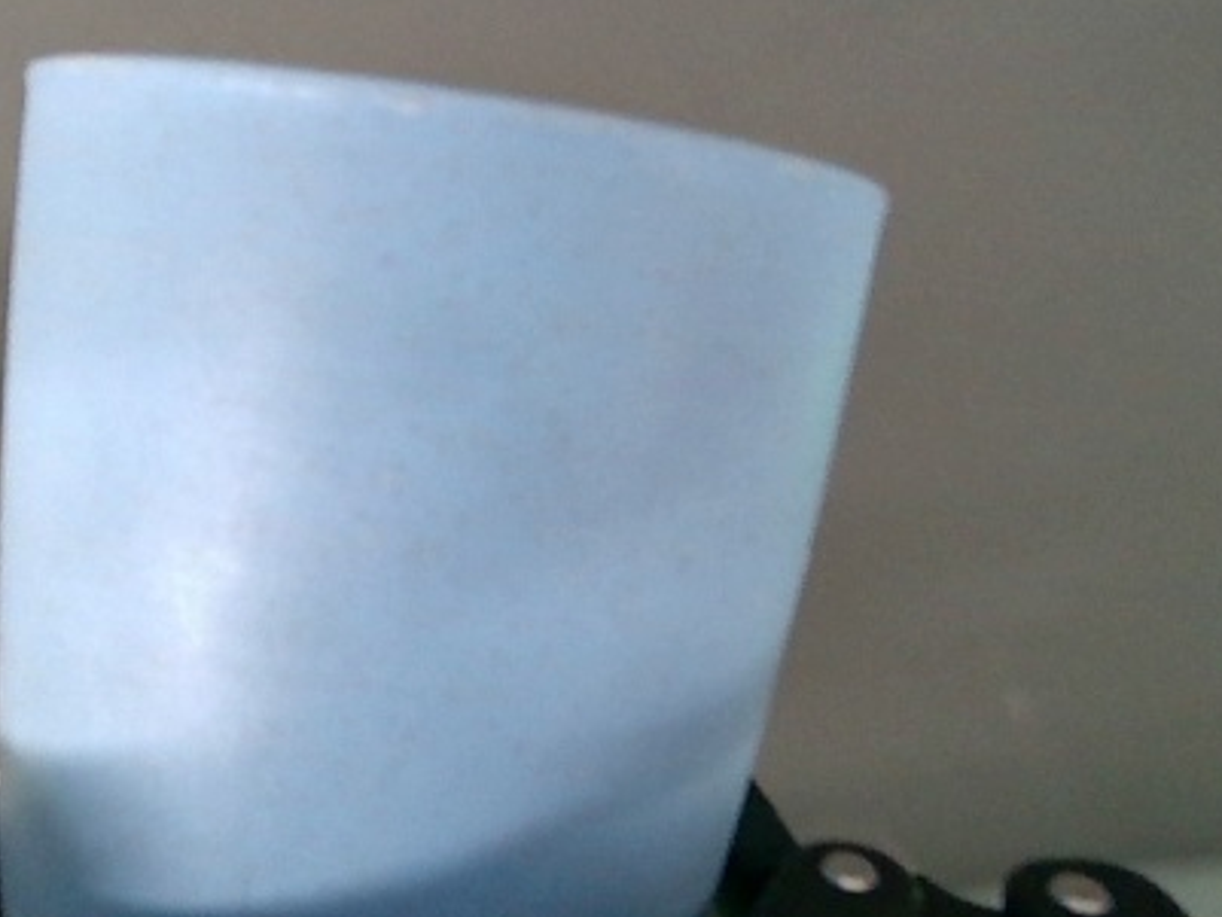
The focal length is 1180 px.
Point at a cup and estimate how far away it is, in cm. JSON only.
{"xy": [425, 403], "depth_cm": 7.7}
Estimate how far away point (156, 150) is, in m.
0.078
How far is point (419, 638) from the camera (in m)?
0.082
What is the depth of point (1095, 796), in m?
0.697
